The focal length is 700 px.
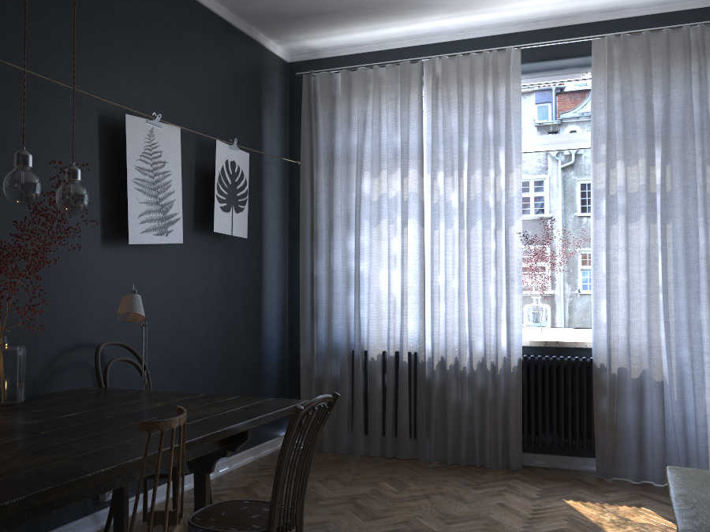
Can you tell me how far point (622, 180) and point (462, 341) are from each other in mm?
1441

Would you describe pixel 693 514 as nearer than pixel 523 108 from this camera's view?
Yes

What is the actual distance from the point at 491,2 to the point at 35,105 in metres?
2.82

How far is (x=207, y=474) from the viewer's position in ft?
8.94

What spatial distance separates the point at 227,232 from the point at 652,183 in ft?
8.63

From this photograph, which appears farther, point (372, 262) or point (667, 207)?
point (372, 262)

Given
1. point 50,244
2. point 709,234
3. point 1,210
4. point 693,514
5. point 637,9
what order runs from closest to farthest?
point 693,514 → point 50,244 → point 1,210 → point 709,234 → point 637,9

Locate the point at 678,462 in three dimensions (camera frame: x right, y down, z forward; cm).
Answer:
(193, 117, 418)

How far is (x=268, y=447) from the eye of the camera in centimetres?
502

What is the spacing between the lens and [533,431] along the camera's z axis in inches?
178

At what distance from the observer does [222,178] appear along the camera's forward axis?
4338 mm

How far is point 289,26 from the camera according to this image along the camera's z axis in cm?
486

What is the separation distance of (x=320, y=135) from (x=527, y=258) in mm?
1760

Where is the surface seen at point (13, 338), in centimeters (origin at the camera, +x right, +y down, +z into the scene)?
(-146, 31, 298)

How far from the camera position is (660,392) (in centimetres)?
420

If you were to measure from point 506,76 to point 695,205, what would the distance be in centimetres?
143

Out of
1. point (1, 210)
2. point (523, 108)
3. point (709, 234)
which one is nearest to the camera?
point (1, 210)

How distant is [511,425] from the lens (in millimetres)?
4527

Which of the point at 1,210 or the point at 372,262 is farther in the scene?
the point at 372,262

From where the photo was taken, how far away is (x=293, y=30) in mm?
4930

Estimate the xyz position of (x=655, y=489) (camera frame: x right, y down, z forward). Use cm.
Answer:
(176, 131, 409)

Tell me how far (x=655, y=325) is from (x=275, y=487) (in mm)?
2924

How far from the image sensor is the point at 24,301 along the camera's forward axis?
3032mm
